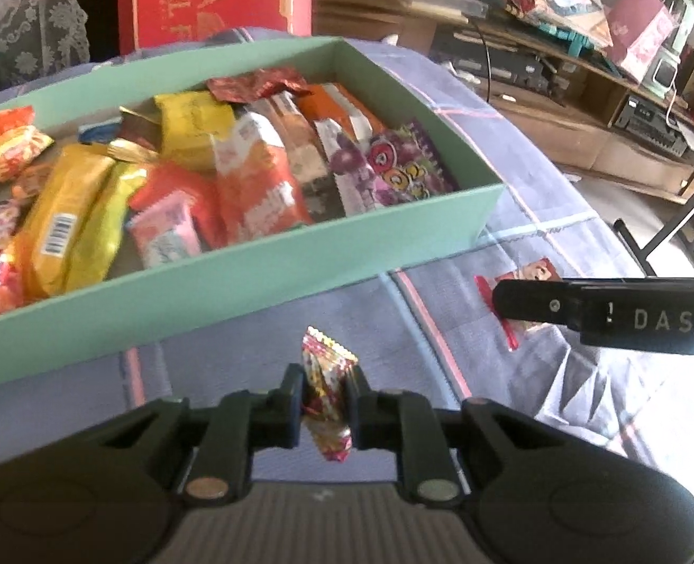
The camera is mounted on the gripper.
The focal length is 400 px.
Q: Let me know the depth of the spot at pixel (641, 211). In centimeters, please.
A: 139.6
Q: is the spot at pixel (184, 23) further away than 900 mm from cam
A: nope
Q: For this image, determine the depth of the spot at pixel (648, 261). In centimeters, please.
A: 114.3
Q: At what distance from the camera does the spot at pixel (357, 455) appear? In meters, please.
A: 0.179
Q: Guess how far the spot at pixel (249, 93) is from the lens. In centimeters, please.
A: 30.4
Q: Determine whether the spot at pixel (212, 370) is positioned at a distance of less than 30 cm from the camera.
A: yep
